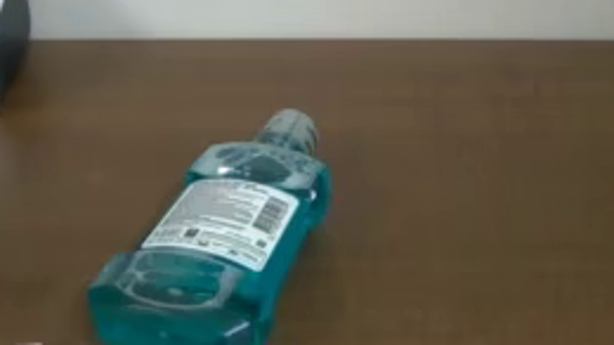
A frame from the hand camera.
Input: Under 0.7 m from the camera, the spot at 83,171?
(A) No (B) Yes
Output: B
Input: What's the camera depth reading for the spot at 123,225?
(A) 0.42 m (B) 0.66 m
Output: A
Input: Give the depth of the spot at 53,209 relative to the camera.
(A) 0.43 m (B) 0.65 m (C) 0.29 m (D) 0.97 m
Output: A
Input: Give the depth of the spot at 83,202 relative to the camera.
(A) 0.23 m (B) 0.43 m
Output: B
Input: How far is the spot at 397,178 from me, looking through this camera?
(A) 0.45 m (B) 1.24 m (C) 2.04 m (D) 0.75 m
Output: A
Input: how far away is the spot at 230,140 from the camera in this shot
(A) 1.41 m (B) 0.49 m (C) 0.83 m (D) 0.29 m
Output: B
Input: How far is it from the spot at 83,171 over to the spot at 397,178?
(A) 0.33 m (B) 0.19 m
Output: B
